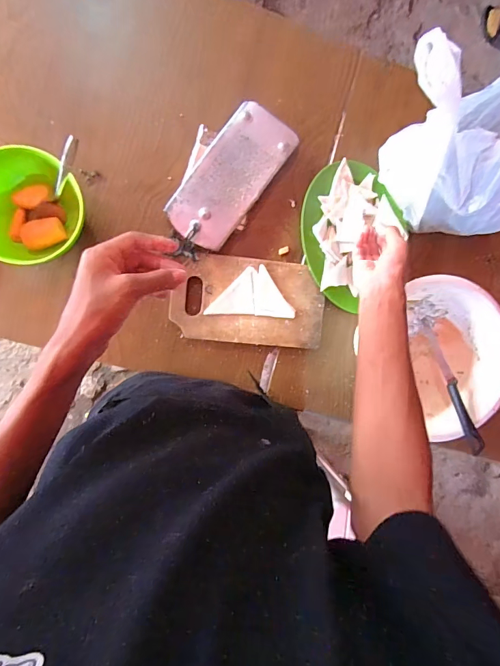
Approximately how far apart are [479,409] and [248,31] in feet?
2.30

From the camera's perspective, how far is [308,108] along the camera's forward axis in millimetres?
639

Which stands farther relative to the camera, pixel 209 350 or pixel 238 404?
pixel 209 350

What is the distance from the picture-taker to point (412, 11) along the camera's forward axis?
1.46m

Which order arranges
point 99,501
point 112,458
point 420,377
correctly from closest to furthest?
point 99,501 < point 112,458 < point 420,377

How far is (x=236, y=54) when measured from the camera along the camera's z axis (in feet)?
2.04

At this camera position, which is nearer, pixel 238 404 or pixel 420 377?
pixel 238 404

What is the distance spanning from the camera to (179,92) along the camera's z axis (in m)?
0.61

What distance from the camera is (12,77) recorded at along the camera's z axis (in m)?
0.57

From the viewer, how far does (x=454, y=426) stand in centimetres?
61.6

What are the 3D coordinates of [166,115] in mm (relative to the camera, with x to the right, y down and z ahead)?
(-132, -343, 615)

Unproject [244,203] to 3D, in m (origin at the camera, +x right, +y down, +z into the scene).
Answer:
(-0.009, -0.204, 0.617)

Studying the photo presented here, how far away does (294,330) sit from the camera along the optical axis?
64.7 centimetres

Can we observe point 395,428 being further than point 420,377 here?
No

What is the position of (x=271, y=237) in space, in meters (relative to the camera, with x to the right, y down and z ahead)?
(0.035, -0.157, 0.646)

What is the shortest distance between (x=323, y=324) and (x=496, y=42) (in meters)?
1.58

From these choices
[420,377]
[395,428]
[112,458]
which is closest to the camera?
[112,458]

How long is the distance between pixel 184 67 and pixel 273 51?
146 mm

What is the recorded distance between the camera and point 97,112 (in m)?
0.60

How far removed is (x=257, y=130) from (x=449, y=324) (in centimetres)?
45.5

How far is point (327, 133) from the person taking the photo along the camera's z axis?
0.65 metres

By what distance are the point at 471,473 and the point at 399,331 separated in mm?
1472

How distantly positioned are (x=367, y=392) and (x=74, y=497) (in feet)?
0.99
